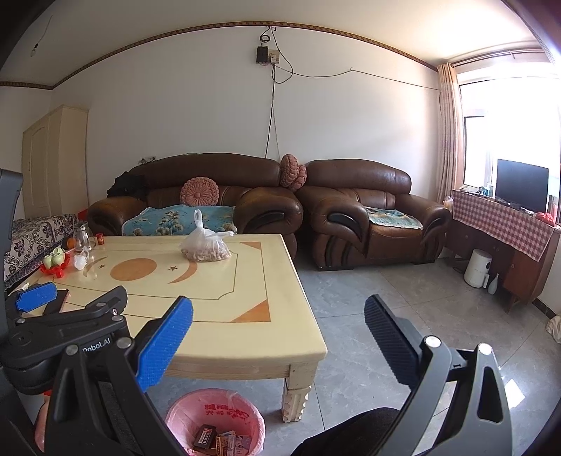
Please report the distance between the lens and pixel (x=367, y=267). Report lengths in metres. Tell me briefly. 1.78 meters, roughly.
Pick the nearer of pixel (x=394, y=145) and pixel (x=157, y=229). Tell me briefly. Pixel (x=157, y=229), I think.
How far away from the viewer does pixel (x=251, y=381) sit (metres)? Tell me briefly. Estimated at 0.77 meters.
